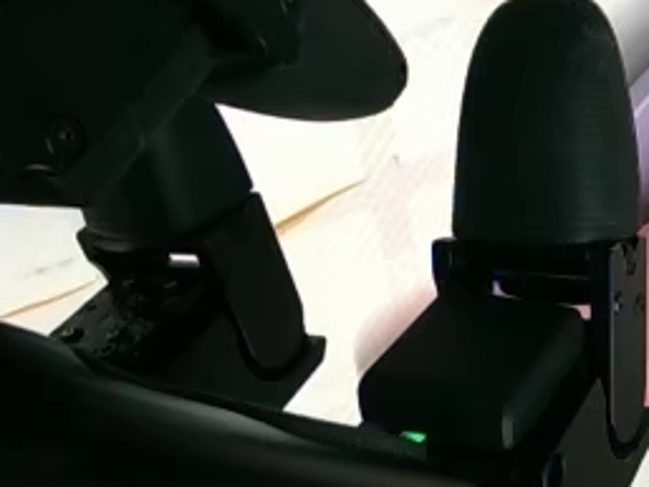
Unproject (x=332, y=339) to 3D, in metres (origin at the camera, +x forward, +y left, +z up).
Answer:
(0.355, -0.003, -0.034)

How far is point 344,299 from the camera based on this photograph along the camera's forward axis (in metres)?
0.347

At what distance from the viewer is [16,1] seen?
8.2 cm

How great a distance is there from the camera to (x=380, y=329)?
1.186ft

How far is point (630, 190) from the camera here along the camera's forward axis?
13.4cm

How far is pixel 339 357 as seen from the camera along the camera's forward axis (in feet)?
1.182

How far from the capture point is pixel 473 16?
30.8cm

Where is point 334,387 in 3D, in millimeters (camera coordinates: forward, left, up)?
(367, -4, -52)

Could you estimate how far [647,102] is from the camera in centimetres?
34.2

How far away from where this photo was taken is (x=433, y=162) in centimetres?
33.1

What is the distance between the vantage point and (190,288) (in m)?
0.122

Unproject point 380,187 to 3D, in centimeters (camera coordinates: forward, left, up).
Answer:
(32.9, -1.9, 1.8)
